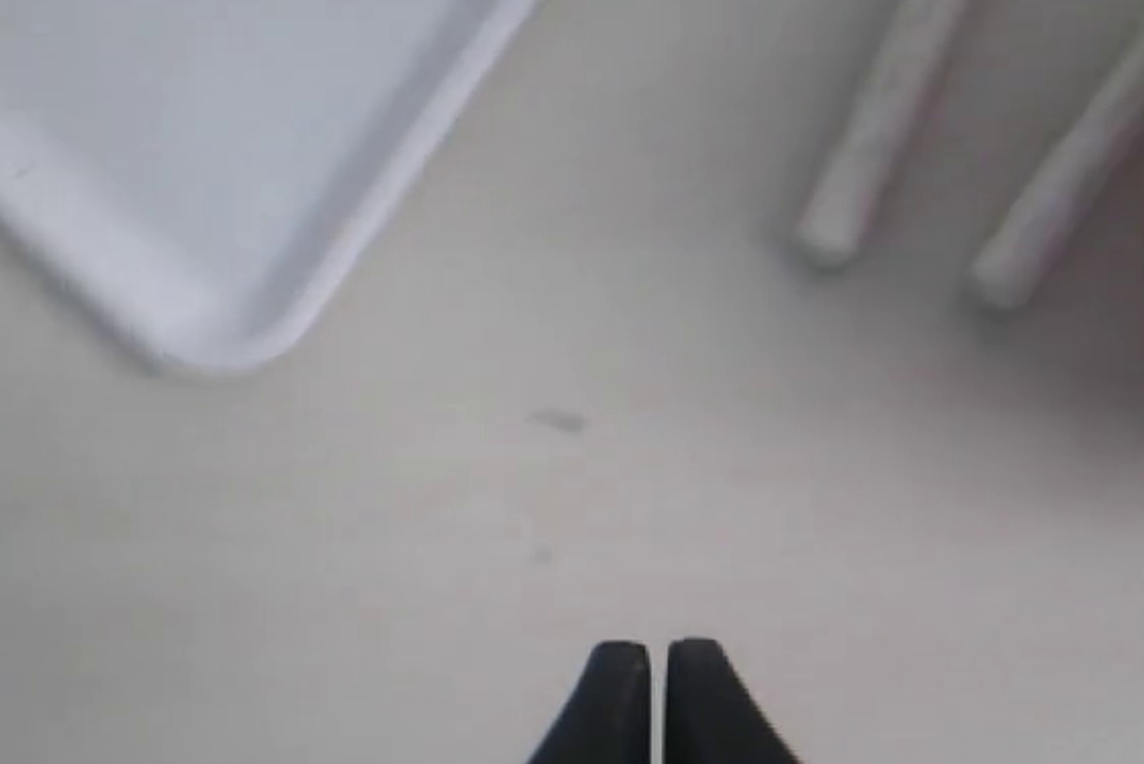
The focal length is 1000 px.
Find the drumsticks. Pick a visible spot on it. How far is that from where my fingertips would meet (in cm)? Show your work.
Where the fingertips would meet: at (661, 721), depth ≈ 12.0 cm
Drumsticks: at (886, 111), depth ≈ 22.2 cm
Forward = object depth - fingertip depth = 22.2 - 12.0 = 10.2 cm
Right of the fingertips ≈ 5.1 cm
Down from the fingertips ≈ -10.6 cm
Total distance = √(forward² + right² + down²) = √(10.2² + 5.1² + (-10.6)²) = 15.6 cm
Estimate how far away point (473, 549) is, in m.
0.25
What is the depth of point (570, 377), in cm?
24.4
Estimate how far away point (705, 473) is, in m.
0.24
